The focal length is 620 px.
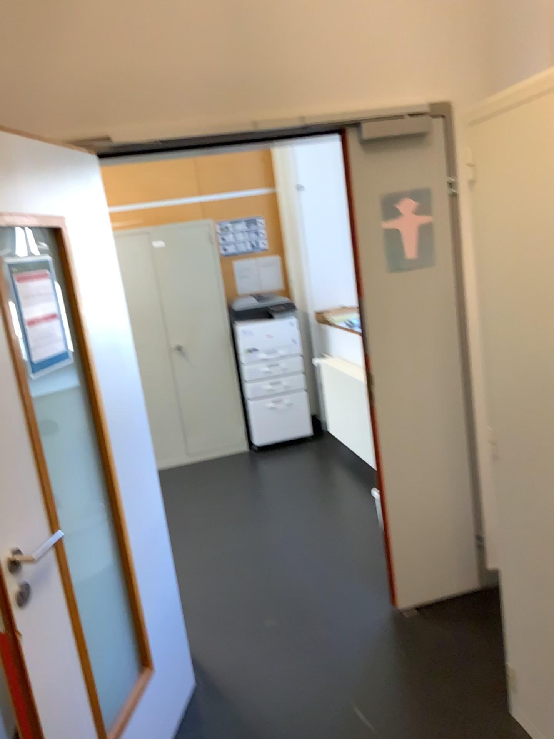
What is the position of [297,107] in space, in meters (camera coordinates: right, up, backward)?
(0.08, 0.93, -2.25)

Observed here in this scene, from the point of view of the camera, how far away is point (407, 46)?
7.62ft

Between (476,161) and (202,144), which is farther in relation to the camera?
(202,144)

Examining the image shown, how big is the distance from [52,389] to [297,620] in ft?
5.12

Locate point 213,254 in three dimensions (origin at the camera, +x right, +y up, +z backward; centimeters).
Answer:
(-49, 85, -486)

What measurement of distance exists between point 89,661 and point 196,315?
3.38 metres

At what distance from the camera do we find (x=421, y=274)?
2482mm

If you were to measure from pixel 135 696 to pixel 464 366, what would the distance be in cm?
176

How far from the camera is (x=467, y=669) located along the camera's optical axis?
2221 millimetres

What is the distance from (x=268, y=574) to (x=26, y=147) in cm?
223

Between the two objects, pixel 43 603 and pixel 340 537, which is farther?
pixel 340 537

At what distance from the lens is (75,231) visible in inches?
73.2

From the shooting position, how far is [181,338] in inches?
192

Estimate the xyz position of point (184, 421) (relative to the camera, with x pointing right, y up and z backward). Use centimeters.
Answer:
(-73, -48, -493)

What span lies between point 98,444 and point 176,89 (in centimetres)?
124

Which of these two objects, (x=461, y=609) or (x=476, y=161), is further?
(x=461, y=609)

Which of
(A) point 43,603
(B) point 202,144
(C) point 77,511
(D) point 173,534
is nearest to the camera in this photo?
(A) point 43,603

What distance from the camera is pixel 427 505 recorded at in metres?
2.67

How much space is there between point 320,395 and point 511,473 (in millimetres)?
2967

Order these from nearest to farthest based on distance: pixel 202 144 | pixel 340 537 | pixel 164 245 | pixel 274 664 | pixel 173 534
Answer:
pixel 202 144 → pixel 274 664 → pixel 340 537 → pixel 173 534 → pixel 164 245

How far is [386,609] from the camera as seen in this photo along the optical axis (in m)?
2.65

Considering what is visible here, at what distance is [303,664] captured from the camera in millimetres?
2355

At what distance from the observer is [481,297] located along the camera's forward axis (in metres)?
1.72
